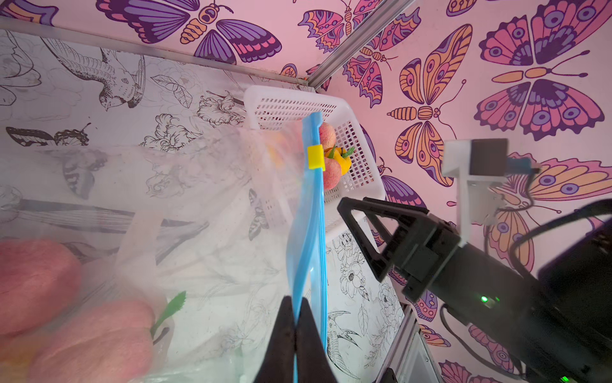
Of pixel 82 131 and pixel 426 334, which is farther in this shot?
pixel 426 334

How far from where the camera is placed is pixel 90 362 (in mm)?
167

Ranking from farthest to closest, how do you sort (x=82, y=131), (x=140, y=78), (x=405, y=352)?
(x=405, y=352) → (x=140, y=78) → (x=82, y=131)

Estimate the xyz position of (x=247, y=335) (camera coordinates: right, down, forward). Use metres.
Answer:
(-0.073, 0.211, 0.325)

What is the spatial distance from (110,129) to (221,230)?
0.20 m

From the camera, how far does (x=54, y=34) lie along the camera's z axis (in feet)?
0.93

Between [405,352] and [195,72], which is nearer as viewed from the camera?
[195,72]

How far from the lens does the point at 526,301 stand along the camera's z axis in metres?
0.16

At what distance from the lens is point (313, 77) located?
69.7cm

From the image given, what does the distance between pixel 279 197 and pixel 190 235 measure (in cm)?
14.0

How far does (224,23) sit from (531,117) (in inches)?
24.52

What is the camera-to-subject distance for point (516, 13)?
412 millimetres

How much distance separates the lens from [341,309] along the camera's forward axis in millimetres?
469

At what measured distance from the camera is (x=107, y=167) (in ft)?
0.90

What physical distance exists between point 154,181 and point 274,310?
0.27 m

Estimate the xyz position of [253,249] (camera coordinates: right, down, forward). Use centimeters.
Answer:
(-7.3, 10.1, 37.4)

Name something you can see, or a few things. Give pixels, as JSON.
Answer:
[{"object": "blue zipper", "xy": [308, 215]}]

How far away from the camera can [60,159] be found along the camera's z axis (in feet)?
0.81
